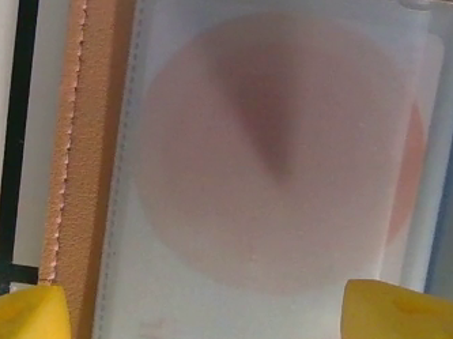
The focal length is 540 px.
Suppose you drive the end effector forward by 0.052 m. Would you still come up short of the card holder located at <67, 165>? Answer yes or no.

no

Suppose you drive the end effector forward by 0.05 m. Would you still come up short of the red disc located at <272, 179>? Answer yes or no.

no

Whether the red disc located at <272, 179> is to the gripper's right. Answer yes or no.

yes

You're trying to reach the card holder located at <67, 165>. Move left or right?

The lateral correction needed for the card holder located at <67, 165> is to the left.

